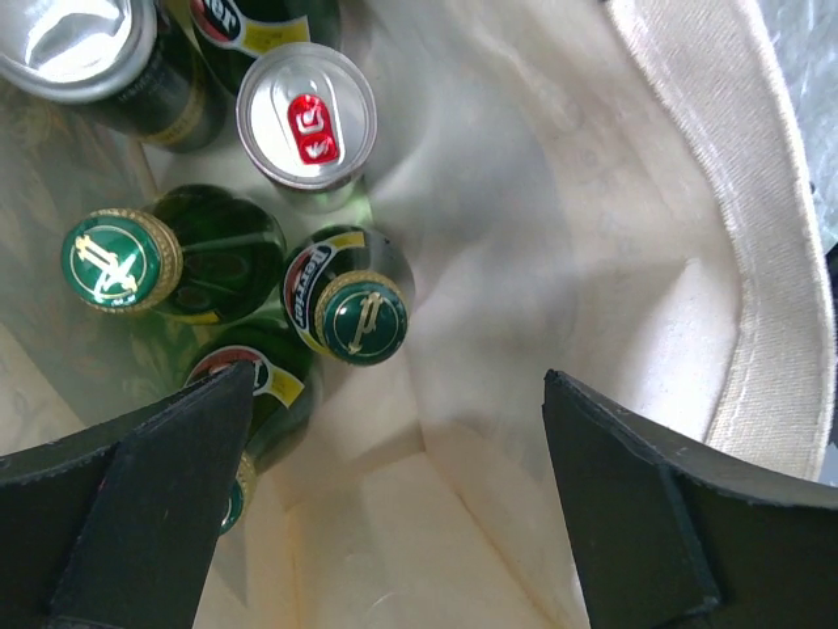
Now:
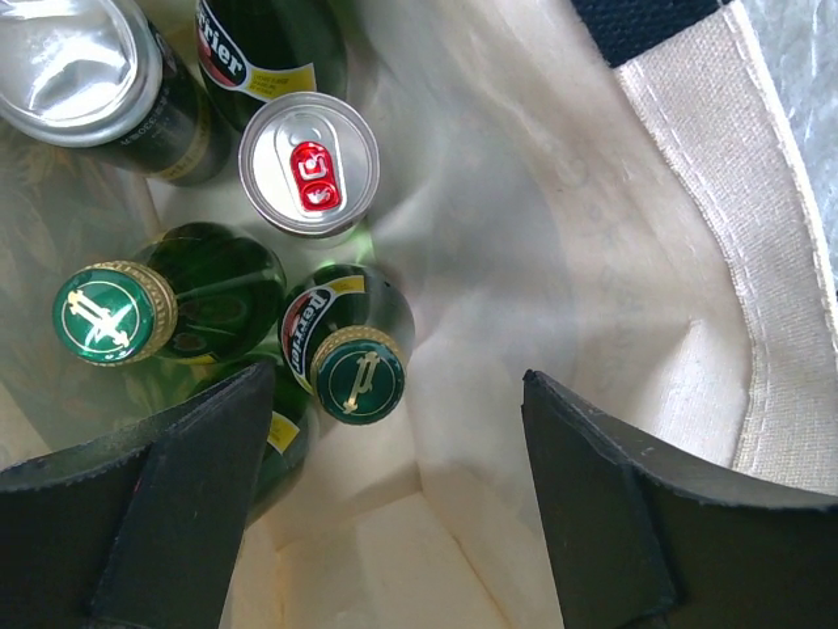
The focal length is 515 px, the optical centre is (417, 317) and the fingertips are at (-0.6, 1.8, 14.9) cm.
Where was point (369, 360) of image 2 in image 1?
[372, 301]
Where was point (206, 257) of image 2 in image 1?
[207, 215]
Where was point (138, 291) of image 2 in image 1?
[144, 237]
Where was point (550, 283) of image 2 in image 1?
[548, 234]
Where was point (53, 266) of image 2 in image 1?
[55, 228]
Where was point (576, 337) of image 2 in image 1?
[575, 285]
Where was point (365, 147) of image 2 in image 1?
[362, 99]
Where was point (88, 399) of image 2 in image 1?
[97, 357]
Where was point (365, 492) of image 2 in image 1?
[369, 453]
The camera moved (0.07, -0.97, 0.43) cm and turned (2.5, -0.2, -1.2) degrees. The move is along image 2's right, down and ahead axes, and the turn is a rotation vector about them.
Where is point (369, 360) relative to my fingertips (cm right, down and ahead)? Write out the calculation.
In image 1: (372, 301)
Lens distortion: small
With the camera's turn undone = (372, 301) rotated by (-2.5, 0.2, 1.2) degrees = (374, 323)
Disparity in y = 323 − 360 = -37 px
Pixels from centre = 323 − 317 = 6 px
Depth = (focal length × move down − pixels from centre × move ahead) ÷ disparity = (515 × (-0.97) − 6 × 0.43) ÷ (-37) = (-499.55 − 2.58) ÷ (-37) = -502.13 ÷ (-37) = 13.6 cm
Right of the camera = (x − centre x) × depth ÷ focal length = (369 − 417) × 13.6 ÷ 515 = -1.3 cm
Down from the camera = (y − centre y) × depth ÷ focal length = (360 − 317) × 13.6 ÷ 515 = 1.1 cm
From the fingertips = (right, down, depth) − fingertips = (-1.3, 1.1, 13.6) − (-0.6, 1.8, 14.9) = (-0.7, -0.7, -1.3) cm
Between the fingers? maybe
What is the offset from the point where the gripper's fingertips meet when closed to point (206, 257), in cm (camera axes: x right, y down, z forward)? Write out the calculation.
In image 1: (207, 215)
Lens distortion: small
With the camera's turn undone = (207, 215) rotated by (-2.5, 0.2, 1.2) degrees = (213, 234)
Disparity in y = 234 − 257 = -23 px
Pixels from centre = 234 − 317 = -83 px
Depth = (focal length × move down − pixels from centre × move ahead) ÷ disparity = (515 × (-0.97) − (-83) × 0.43) ÷ (-23) = (-499.55 − (-35.69)) ÷ (-23) = -463.86 ÷ (-23) = 20.2 cm
Right of the camera = (x − centre x) × depth ÷ focal length = (206 − 417) × 20.2 ÷ 515 = -8.3 cm
Down from the camera = (y − centre y) × depth ÷ focal length = (257 − 317) × 20.2 ÷ 515 = -2.4 cm
From the fingertips = (right, down, depth) − fingertips = (-8.3, -2.4, 20.2) − (-0.6, 1.8, 14.9) = (-7.7, -4.2, 5.3) cm
Between the fingers? no
